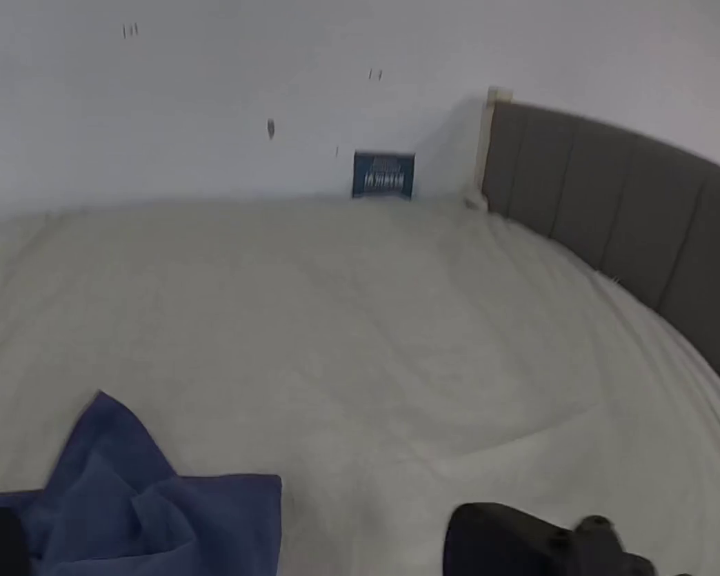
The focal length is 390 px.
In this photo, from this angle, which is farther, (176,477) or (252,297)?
(252,297)

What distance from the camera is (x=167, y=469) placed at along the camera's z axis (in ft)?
0.83

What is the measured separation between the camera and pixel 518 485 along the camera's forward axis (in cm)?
30.1

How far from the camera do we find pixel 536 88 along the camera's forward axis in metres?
1.08

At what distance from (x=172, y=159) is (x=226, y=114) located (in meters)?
0.18

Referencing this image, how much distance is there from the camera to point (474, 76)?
101.6cm

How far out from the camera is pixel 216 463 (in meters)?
0.28

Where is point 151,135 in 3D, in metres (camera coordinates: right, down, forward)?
(-0.495, -0.398, 0.836)

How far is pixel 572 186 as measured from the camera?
0.73 m

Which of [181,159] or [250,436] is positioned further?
[181,159]

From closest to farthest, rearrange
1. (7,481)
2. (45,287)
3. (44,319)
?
1. (7,481)
2. (44,319)
3. (45,287)

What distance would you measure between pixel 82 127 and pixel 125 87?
156 millimetres

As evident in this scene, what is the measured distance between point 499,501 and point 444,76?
1.04 meters

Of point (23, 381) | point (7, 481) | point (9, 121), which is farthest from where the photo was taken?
point (9, 121)

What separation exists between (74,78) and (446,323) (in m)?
0.99

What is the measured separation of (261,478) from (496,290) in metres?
0.45

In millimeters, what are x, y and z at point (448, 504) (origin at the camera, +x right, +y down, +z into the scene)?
(80, 166, 280)

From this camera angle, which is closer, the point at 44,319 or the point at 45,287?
the point at 44,319

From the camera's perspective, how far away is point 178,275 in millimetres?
526

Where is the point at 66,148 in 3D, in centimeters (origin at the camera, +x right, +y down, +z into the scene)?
(-72.0, -38.7, 76.7)

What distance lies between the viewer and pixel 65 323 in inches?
15.16

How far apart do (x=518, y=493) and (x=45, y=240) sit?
86.2cm

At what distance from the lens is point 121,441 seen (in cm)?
26.1
